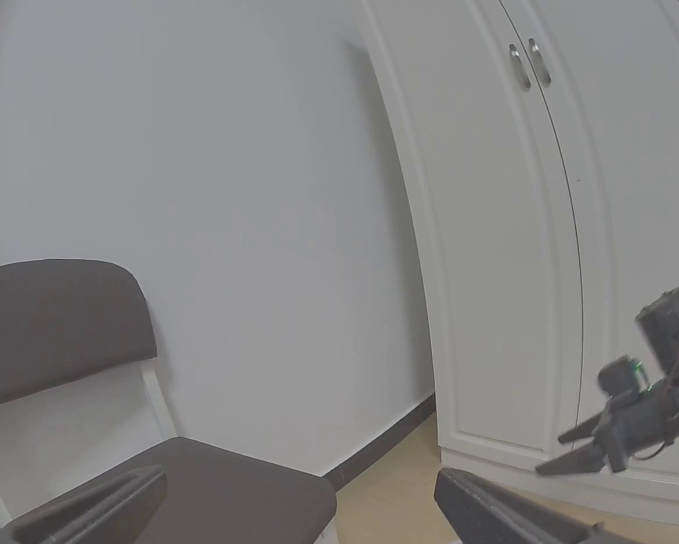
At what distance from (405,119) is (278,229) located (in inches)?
17.97

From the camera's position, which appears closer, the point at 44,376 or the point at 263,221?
the point at 44,376

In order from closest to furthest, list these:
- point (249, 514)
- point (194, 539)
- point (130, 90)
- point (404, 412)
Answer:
point (194, 539), point (249, 514), point (130, 90), point (404, 412)

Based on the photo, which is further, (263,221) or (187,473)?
(263,221)

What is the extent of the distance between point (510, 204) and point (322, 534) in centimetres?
71.8

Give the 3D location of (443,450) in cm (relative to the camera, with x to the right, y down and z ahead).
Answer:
(35.6, 55.9, 84.9)

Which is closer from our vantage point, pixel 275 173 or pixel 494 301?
pixel 494 301

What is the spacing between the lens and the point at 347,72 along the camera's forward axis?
3.563ft

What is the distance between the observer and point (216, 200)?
664mm

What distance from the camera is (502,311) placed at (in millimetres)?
686

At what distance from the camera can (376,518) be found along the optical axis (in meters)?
0.663

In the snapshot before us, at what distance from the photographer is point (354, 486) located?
0.812 meters

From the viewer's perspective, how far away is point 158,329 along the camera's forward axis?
1.748 ft

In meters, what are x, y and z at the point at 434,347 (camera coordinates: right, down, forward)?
(0.277, 0.208, 0.831)

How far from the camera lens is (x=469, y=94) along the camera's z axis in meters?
0.659

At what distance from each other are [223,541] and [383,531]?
0.623 metres

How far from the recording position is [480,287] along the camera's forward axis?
720mm

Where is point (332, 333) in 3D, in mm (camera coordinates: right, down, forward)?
(-18, 177, 863)

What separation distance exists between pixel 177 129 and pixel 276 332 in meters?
0.547

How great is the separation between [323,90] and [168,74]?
20.71 inches

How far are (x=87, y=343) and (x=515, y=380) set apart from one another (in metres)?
0.914

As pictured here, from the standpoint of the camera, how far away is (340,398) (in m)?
0.856

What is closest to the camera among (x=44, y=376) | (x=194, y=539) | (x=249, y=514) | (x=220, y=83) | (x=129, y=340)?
(x=194, y=539)
